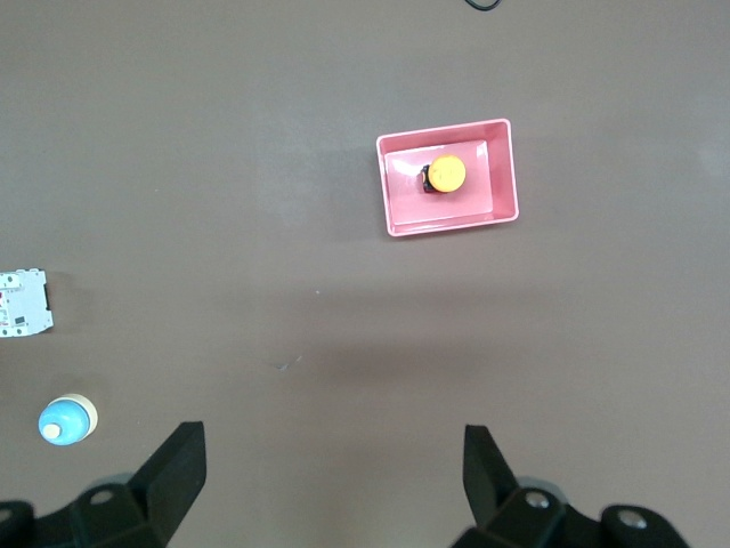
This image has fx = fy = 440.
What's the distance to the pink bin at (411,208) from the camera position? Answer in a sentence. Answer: I'd say 54.5 cm.
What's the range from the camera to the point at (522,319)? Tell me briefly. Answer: Close to 56.5 cm.
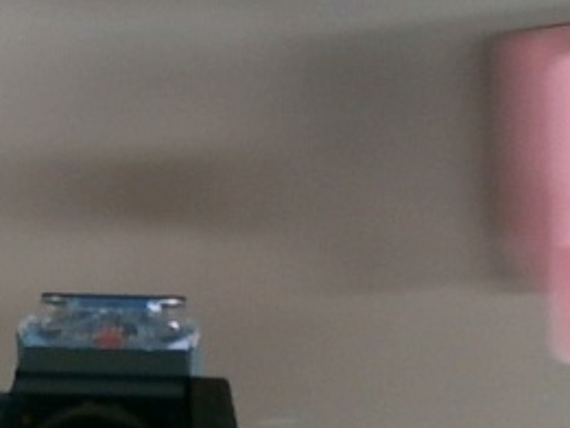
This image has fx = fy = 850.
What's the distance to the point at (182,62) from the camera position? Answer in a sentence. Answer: I'd say 31.8 cm.
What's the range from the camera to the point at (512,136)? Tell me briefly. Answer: Close to 34.6 cm.
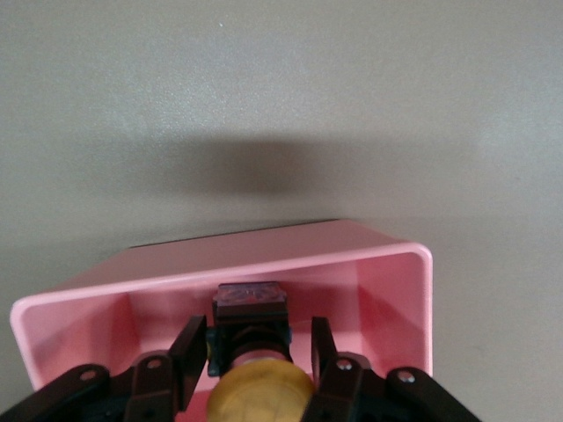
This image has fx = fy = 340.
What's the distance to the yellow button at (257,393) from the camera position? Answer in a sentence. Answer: I'd say 11.1 cm.
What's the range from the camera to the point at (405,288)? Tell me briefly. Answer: Close to 13.9 cm.
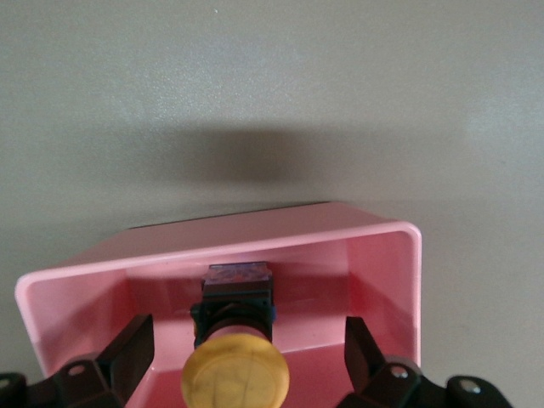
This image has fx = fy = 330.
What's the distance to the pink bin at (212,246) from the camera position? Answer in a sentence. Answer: I'd say 11.5 cm.
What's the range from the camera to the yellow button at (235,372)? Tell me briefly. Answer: Close to 10.8 cm.
